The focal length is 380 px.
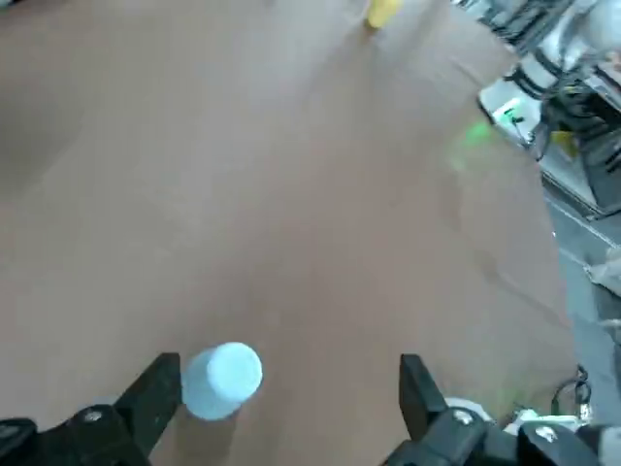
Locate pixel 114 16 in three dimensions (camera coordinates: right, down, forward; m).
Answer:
(-0.337, -0.378, 0.637)

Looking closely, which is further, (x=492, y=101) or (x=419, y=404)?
(x=492, y=101)

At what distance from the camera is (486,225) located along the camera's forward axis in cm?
87.2

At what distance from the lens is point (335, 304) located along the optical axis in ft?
1.874

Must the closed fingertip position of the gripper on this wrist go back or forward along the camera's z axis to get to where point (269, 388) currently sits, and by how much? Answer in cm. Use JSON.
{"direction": "forward", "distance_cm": 31.0}

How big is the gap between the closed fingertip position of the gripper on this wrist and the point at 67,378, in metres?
0.338

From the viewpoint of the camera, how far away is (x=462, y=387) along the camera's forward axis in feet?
2.001

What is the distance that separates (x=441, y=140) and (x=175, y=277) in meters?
0.763

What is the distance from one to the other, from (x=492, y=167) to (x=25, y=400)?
1.077 meters

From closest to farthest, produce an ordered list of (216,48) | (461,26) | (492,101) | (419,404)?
(419,404), (216,48), (492,101), (461,26)

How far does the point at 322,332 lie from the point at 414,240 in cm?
29.5

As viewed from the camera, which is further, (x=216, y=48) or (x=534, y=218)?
(x=534, y=218)

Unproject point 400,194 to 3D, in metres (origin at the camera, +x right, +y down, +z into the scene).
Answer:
(0.181, -0.090, 0.774)

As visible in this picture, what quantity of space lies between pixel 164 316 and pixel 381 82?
31.37 inches

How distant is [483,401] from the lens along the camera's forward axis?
2.022 feet

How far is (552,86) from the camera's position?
1.078m

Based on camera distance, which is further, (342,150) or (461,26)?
(461,26)

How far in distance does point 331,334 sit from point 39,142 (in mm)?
463

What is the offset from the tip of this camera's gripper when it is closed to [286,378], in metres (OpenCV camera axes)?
(-0.024, 0.129, 0.327)

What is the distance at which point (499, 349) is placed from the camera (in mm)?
694

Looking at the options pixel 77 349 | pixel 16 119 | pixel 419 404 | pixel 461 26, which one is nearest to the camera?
pixel 419 404

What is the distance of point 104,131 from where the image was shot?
52.5 cm

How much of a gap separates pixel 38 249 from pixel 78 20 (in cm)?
40.7

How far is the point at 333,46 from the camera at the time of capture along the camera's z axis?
93.5 cm

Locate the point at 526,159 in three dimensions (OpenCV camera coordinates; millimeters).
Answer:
(665, -244, 1160)

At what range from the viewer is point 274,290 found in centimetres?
53.4

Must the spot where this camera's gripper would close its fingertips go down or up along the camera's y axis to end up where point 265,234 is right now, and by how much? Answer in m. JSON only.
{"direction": "up", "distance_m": 0.057}
